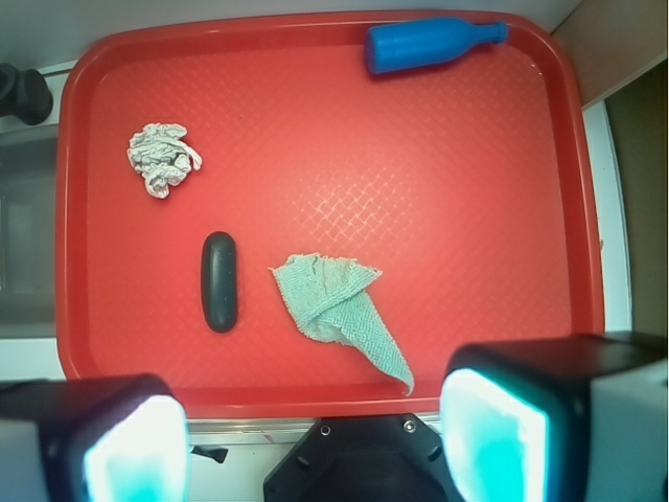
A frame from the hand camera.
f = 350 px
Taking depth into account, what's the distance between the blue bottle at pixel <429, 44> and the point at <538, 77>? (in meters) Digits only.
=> 0.11
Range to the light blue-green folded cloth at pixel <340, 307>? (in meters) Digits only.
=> 0.27
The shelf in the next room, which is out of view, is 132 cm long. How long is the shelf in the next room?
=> The shelf in the next room is 132 cm long.
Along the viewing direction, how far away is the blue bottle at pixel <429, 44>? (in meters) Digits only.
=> 0.27
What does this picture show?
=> It shows a red tray seen from above, holding a blue bottle, a crumpled white item, a dark rounded object and a pale green cloth.
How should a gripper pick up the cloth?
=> Pinch a raised fold of the fabric and lift it gently.
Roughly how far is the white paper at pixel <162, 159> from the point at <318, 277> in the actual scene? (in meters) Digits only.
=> 0.16
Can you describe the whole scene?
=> A red tray with a raised rim and a textured base fills most of the view, with four items spread out on it. A blue bottle lies near the top, a crumpled white item and a dark elongated object are on the left, and a pale green cloth is near the lower middle. Dark gripper parts with bright glowing areas appear along the bottom edge.
